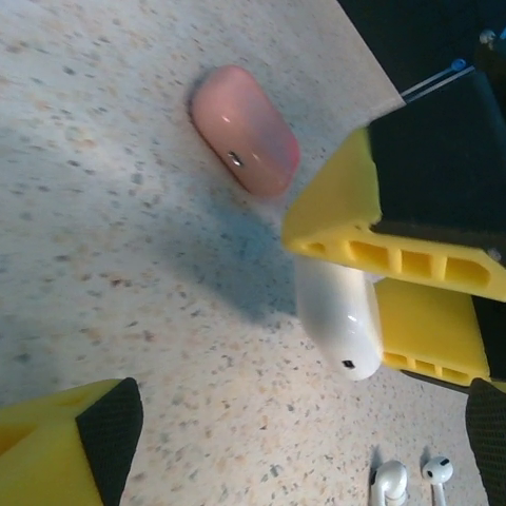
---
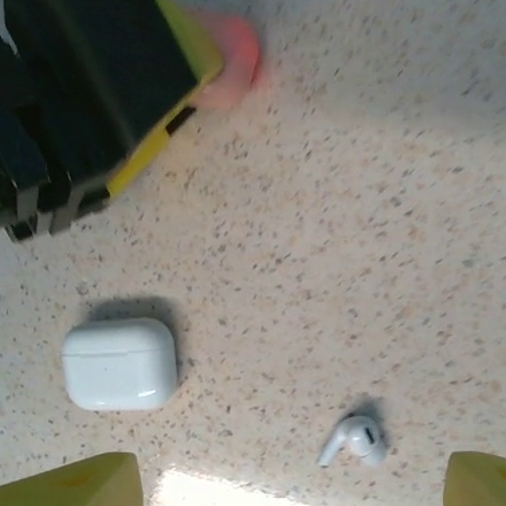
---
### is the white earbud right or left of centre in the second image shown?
Right.

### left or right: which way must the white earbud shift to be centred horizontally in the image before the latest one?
Left.

